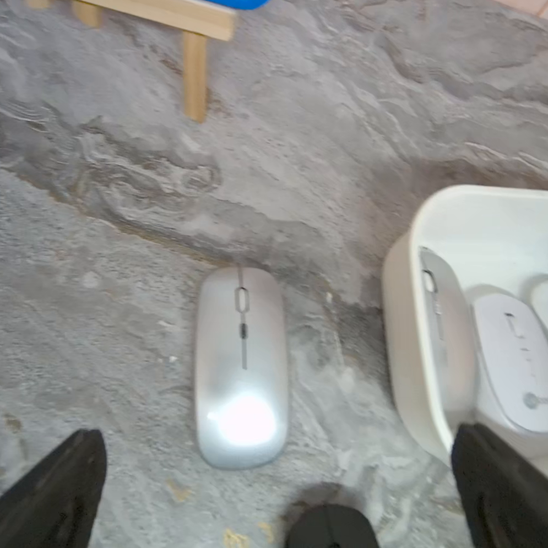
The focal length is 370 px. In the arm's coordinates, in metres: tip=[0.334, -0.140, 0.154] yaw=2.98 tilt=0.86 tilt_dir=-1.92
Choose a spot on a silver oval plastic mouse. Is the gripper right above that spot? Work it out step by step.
Silver oval plastic mouse: at (240, 367)
Spot straight below the gripper: (235, 409)
Offset right in the picture: about 0.002 m
Offset up in the picture: about 0.020 m
Picture right, in the arm's axes = (cos(yaw), sin(yaw)) = (cos(2.98), sin(2.98)) = (-0.987, 0.161)
Picture up, in the arm's axes = (-sin(yaw), cos(yaw)) = (-0.161, -0.987)
Move = offset right * picture right + offset up * picture up = 0.002 * (-0.987, 0.161) + 0.020 * (-0.161, -0.987) = (-0.005, -0.019) m
Goal = tip + move = (0.334, -0.140) + (-0.005, -0.019) = (0.329, -0.159) m
Distance to move = sqrt((-0.005)^2 + (-0.019)^2) = 0.01965 m
Lined up (within 0.02 m)? 0.01965 < 0.02, so yes
